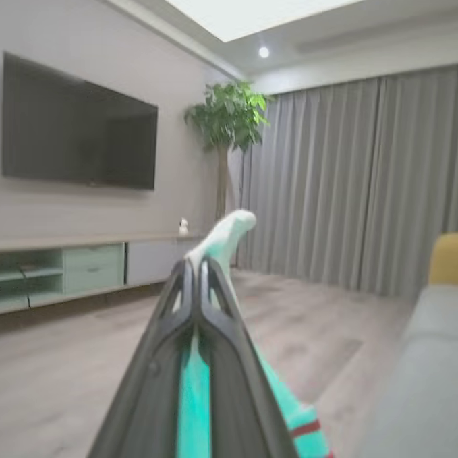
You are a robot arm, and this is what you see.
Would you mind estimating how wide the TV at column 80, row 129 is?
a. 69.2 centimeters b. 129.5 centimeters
a
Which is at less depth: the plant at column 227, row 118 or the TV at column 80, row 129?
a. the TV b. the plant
a
